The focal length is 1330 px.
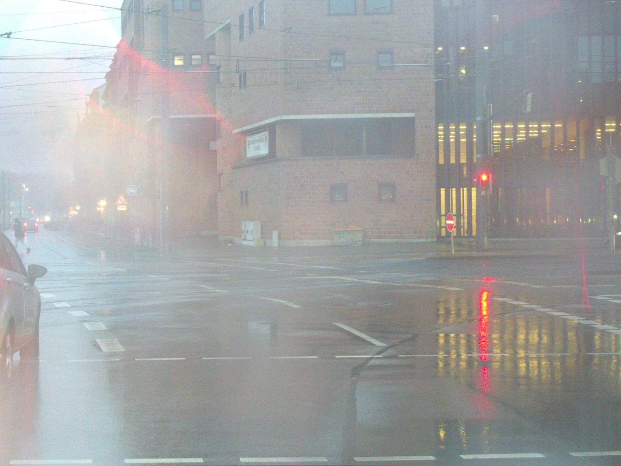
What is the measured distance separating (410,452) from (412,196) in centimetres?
5838

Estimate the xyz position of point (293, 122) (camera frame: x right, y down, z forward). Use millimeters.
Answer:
(-871, -5648, 68316)

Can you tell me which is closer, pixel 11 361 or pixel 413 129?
pixel 11 361

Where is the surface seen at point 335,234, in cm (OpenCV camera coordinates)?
(124, 7, 6673)

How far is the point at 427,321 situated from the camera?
6647 cm

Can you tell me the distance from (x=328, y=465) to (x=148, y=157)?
7185 centimetres

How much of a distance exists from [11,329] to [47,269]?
0.58m

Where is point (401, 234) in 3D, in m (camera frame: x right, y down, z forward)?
(4.56, 0.07, 66.60)

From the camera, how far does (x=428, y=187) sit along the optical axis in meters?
66.5

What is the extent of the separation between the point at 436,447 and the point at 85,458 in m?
2.33

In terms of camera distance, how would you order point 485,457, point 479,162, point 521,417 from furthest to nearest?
point 479,162, point 521,417, point 485,457

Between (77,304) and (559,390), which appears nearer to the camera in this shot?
(77,304)

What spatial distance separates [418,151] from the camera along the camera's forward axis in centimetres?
6847

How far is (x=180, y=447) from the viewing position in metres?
8.56

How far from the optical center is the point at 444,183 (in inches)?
2615

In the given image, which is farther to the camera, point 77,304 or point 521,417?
point 77,304

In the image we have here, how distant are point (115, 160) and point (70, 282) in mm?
68622

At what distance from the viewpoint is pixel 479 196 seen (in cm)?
6602

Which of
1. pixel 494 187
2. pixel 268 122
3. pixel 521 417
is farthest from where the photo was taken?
pixel 268 122

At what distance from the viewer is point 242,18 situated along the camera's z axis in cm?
7808

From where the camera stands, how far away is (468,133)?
66600mm

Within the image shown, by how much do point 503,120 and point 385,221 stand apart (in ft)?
34.8

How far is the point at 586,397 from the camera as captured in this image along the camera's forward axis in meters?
42.5
